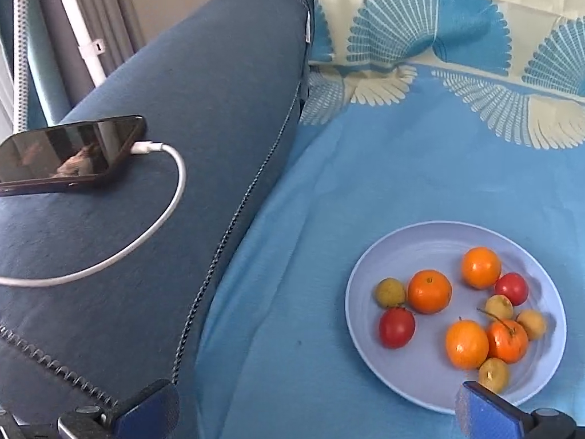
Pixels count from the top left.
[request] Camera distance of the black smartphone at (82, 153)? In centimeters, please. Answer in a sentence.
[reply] Looking through the camera, the black smartphone at (82, 153) is about 26.9 centimeters away.
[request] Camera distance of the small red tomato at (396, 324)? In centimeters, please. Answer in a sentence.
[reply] Looking through the camera, the small red tomato at (396, 324) is about 33.8 centimeters away.
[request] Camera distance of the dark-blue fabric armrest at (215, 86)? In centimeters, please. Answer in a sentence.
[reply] Looking through the camera, the dark-blue fabric armrest at (215, 86) is about 38.1 centimeters away.
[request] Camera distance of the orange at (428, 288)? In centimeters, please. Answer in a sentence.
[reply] Looking through the camera, the orange at (428, 288) is about 34.9 centimeters away.
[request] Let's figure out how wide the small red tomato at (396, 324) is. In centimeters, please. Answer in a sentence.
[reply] From the image, the width of the small red tomato at (396, 324) is estimated at 3.0 centimeters.
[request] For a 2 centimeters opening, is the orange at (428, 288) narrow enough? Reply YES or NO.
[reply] NO
